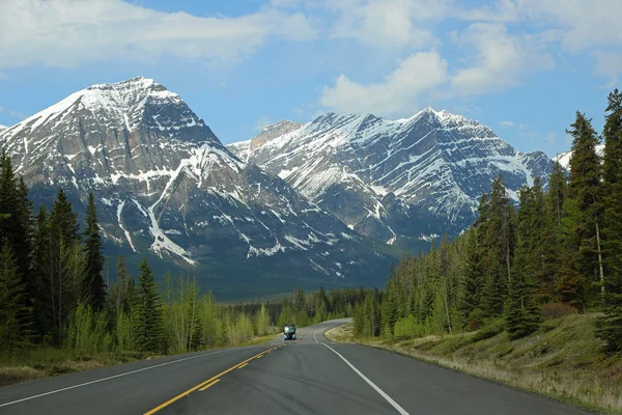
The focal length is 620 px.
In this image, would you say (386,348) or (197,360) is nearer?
(197,360)

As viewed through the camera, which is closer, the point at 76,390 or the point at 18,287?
the point at 76,390

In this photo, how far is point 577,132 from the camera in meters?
51.2

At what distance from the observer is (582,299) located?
5131cm

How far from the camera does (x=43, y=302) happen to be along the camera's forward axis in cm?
5291

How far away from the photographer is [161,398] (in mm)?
16359

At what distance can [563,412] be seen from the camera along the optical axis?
13891 mm

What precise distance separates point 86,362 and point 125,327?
40.1m

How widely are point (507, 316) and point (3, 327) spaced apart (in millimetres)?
33732

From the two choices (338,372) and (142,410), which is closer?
(142,410)

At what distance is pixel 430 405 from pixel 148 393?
314 inches

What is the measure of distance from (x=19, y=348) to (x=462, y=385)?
32.4m

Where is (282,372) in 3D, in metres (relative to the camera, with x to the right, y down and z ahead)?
(-1.11, 6.45, 24.25)

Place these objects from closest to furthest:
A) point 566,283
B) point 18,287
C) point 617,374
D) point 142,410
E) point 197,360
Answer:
1. point 142,410
2. point 617,374
3. point 197,360
4. point 18,287
5. point 566,283

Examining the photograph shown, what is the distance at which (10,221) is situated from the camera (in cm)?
4631

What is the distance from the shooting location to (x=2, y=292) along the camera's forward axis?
4200 centimetres

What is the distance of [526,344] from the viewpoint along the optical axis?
40656 millimetres

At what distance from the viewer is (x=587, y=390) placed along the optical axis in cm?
1825

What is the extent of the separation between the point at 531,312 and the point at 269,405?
3288 cm

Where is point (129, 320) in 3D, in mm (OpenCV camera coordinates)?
(-22102, 13664, 75562)

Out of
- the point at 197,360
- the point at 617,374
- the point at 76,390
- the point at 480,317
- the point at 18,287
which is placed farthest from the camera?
the point at 480,317

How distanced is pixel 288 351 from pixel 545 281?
1233 inches

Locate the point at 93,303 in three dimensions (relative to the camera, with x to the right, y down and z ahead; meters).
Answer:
(-22.76, 10.05, 65.19)
